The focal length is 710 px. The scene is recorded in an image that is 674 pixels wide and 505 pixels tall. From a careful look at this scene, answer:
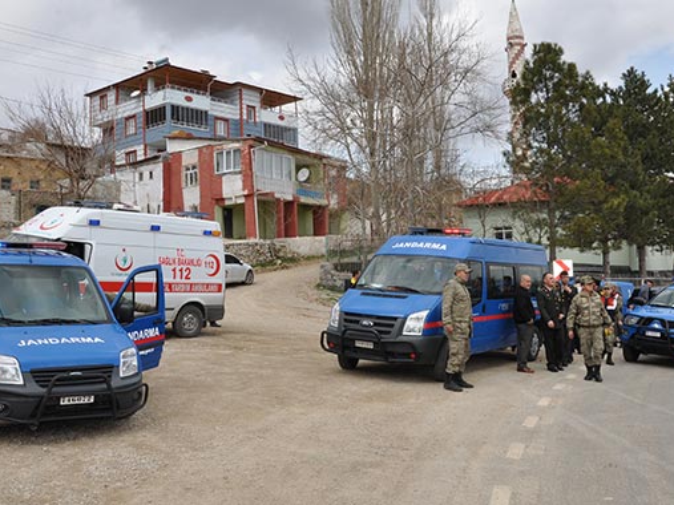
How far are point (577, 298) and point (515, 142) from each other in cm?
1753

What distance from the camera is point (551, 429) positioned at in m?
8.31

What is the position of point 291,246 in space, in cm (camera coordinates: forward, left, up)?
(4011, 252, 34)

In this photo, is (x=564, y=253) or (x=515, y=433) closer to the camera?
(x=515, y=433)

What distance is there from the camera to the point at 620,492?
5869 mm

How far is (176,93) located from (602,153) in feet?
116

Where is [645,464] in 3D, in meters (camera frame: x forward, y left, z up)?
(6.79, -3.01, -2.07)

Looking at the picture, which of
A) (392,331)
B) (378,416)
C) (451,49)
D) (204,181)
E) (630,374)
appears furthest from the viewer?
(204,181)

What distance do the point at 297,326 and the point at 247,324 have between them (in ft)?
4.75

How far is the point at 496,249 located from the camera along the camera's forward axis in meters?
13.6

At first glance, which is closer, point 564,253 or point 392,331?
point 392,331

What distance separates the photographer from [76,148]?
1500 inches

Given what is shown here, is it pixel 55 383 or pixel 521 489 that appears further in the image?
pixel 55 383

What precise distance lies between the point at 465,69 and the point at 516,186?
5.55 m

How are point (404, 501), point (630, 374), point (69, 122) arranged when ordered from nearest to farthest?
point (404, 501) → point (630, 374) → point (69, 122)

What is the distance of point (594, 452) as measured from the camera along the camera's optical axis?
725 centimetres

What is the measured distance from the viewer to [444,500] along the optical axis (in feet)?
18.4

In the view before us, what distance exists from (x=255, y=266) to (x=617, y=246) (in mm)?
17785

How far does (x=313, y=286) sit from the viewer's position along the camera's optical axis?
30980 mm

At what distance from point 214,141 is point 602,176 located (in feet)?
80.7

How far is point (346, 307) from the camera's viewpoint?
11.5 metres

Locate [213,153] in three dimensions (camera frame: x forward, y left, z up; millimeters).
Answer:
(44238, 7589, 6097)

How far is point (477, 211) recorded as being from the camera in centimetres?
3811
